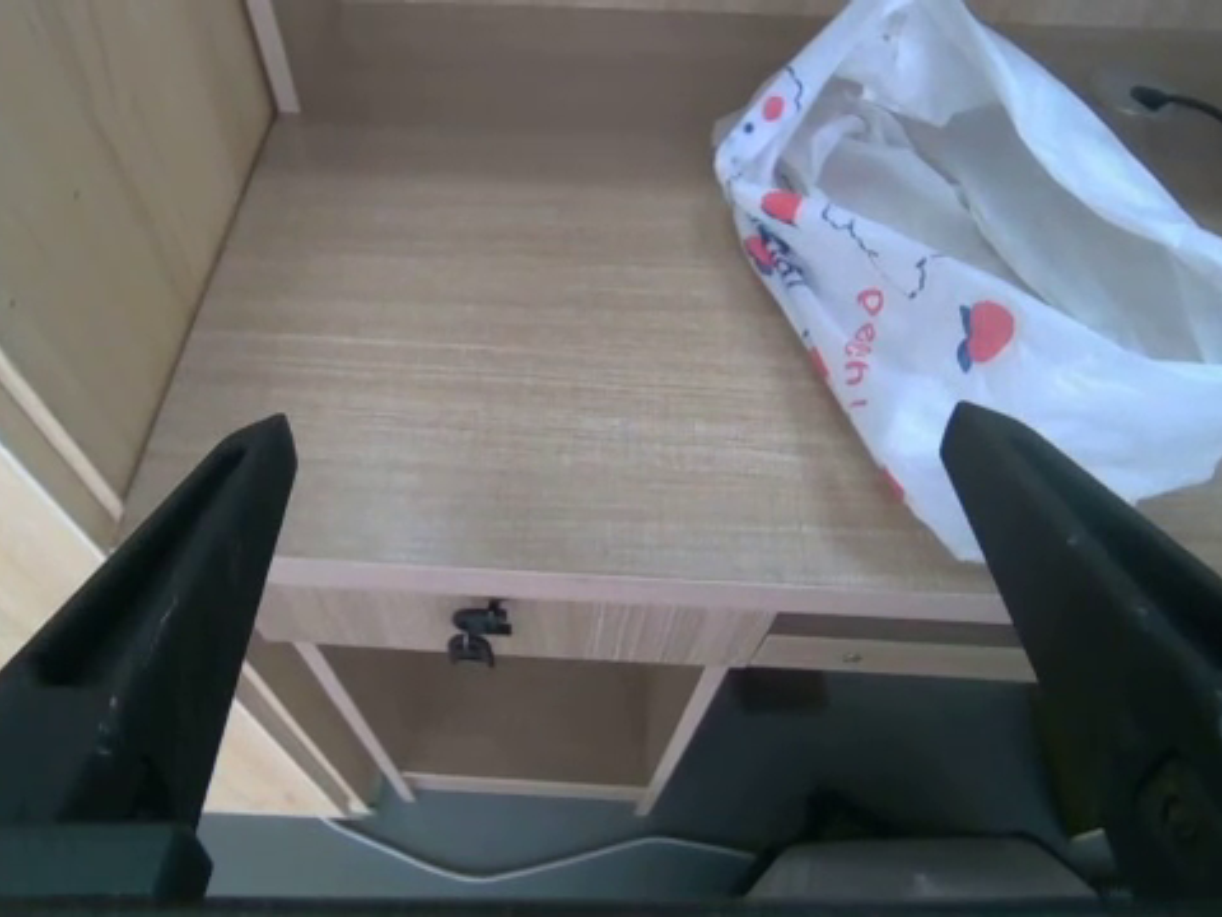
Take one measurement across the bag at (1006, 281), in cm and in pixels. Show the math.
True span ≈ 29.3 cm
Edges: (789, 64), (1204, 480)
Apparent span = sqrt((1204 - 789)^2 + (480 - 64)^2) = 588 px
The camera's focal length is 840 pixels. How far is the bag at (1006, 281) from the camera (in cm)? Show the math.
Depth = focal length * true span / apparent span = 840 * 29.3 / 588 = 41.9 cm
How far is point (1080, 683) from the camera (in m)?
0.099
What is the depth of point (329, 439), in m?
0.395
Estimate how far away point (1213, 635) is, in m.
0.088
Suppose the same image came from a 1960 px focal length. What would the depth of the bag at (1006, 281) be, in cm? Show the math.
Depth = focal length * true span / apparent span = 1960 * 29.3 / 588 = 97.7 cm
